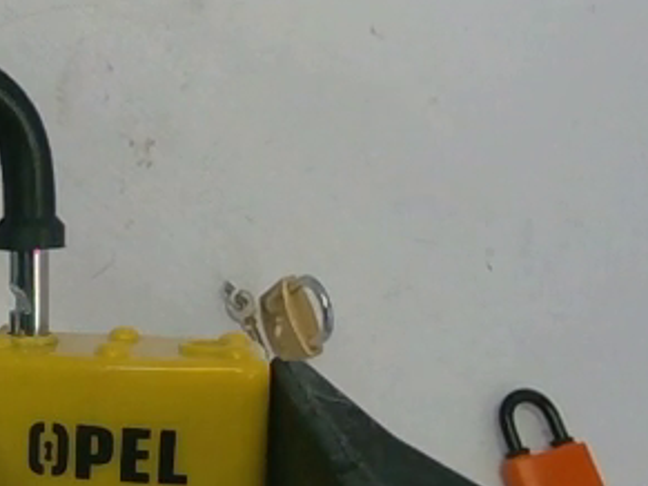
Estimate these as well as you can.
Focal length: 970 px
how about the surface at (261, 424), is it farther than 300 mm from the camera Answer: No
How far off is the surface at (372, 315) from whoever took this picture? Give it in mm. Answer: 482 mm
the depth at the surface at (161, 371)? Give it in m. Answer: 0.127 m
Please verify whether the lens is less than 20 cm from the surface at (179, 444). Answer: Yes
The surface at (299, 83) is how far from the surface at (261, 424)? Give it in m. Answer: 0.391 m
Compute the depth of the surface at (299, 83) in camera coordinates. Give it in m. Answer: 0.507 m
